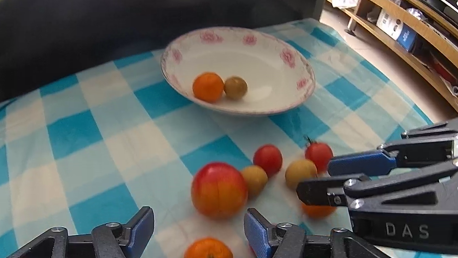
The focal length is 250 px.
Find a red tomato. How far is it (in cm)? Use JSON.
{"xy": [268, 157], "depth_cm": 21.5}
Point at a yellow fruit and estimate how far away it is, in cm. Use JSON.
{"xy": [301, 169], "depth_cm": 20.7}
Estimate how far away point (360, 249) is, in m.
0.076
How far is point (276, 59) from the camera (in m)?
0.319
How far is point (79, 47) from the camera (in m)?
0.298
